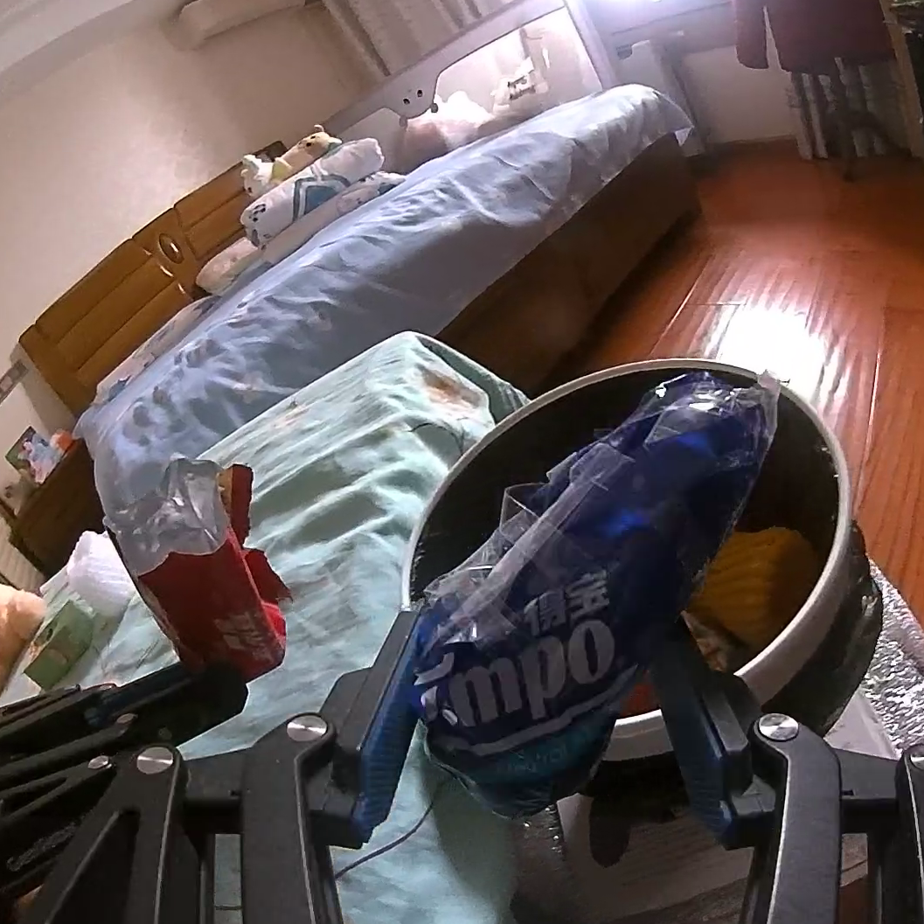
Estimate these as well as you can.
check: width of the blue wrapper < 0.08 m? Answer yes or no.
Yes
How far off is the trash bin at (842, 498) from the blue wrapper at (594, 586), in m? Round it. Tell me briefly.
I get 0.12 m.
